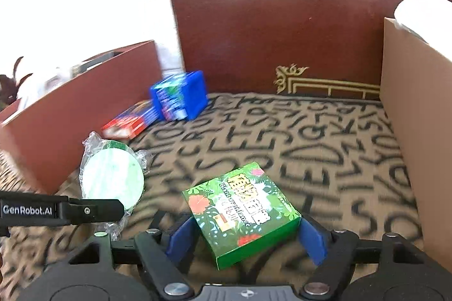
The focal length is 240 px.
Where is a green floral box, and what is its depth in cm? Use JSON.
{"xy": [241, 211], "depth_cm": 13.3}
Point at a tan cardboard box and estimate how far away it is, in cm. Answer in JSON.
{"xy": [439, 134], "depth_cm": 12.4}
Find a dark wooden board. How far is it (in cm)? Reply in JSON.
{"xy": [289, 20], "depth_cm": 28.1}
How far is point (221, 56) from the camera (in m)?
0.34
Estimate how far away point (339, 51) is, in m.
0.29
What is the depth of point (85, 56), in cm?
40.9
